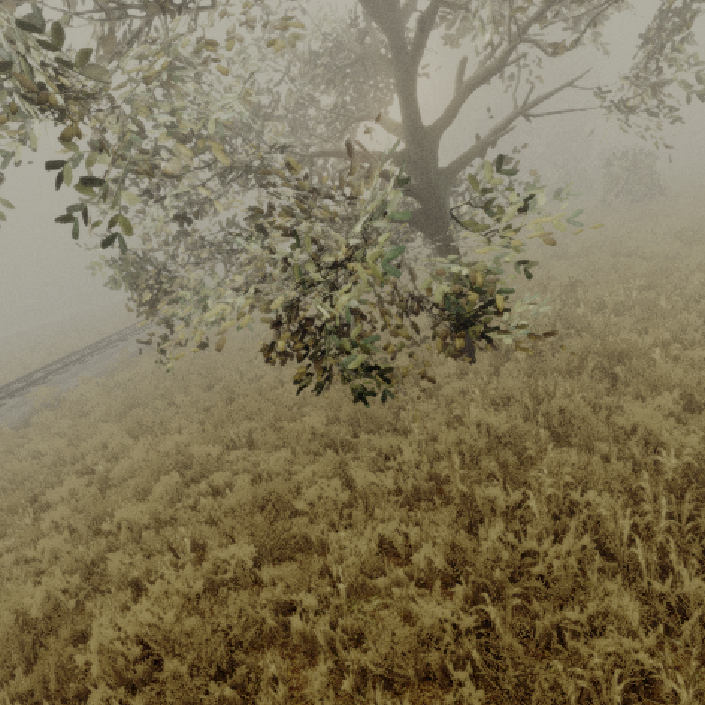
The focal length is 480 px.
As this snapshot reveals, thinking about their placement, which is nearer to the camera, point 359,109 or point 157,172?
point 157,172

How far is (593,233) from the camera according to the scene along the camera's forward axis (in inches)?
779

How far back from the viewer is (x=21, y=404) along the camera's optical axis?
587 inches

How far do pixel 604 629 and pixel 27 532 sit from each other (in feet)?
25.1

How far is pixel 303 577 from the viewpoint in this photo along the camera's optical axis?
494 centimetres

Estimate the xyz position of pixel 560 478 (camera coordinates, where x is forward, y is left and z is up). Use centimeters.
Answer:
(509, -219, -135)

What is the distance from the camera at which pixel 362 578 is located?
4.92 metres

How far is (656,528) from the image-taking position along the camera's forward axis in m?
4.30

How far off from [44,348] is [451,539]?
1260 inches

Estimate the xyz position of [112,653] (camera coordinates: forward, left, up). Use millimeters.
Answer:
(4410, 2309, -2900)

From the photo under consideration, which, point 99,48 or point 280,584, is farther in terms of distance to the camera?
point 99,48

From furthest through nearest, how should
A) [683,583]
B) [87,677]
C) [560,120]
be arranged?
[560,120] > [87,677] > [683,583]

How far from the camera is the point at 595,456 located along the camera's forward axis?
19.3 feet

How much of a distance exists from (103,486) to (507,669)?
7.94 m

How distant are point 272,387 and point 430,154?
18.4 ft

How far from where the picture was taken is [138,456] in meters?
8.65

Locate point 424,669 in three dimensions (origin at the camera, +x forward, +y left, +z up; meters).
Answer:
(3.84, -0.59, -2.61)

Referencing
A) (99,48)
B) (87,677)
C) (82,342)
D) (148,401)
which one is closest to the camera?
(87,677)

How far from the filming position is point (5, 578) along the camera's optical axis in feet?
20.0

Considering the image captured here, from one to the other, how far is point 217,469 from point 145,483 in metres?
1.19

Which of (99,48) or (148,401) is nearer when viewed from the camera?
(99,48)

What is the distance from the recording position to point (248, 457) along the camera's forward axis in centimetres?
810

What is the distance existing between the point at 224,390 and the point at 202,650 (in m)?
7.54
